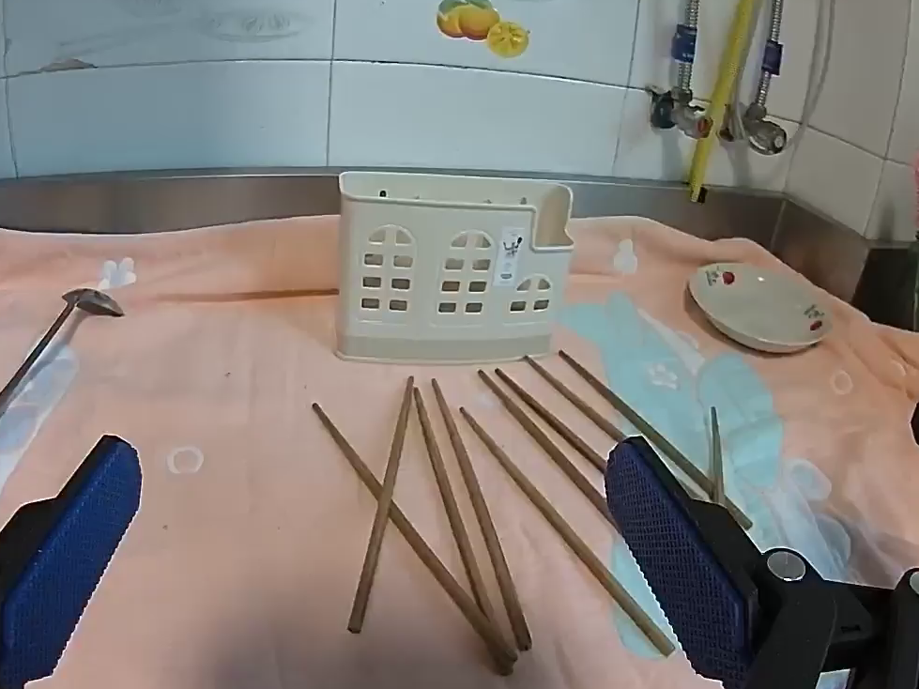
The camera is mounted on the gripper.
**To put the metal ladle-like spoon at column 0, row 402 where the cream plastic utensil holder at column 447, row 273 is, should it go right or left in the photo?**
right

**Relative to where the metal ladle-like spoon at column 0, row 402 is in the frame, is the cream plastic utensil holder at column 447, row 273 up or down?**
up

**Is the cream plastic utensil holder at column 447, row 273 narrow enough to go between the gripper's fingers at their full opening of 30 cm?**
yep

